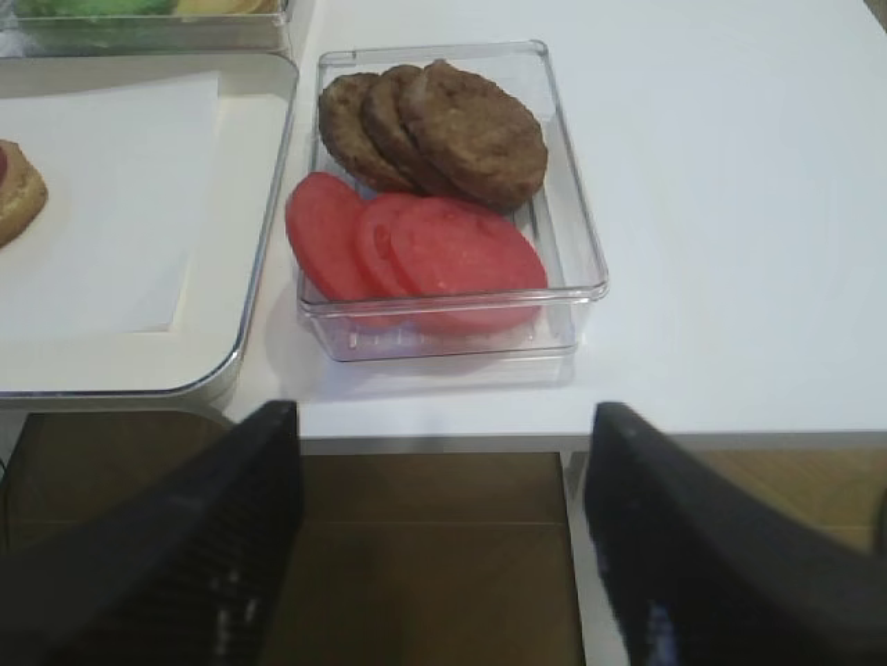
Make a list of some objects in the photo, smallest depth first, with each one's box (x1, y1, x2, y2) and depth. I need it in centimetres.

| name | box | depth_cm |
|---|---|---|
| red tomato slice | [286, 172, 376, 300] | 31.0 |
| red tomato slice | [355, 193, 420, 297] | 31.3 |
| white tray | [0, 54, 298, 408] | 32.4 |
| red tomato slice | [391, 197, 547, 334] | 32.6 |
| brown burger patty | [319, 74, 417, 191] | 34.8 |
| brown burger patty | [362, 65, 464, 198] | 34.9 |
| brown burger patty | [399, 60, 547, 210] | 35.7 |
| brown burger patty | [0, 140, 49, 247] | 37.4 |
| clear plastic container | [298, 42, 608, 361] | 37.6 |
| white paper sheet | [0, 74, 218, 340] | 40.6 |
| clear plastic container | [0, 0, 295, 57] | 43.1 |

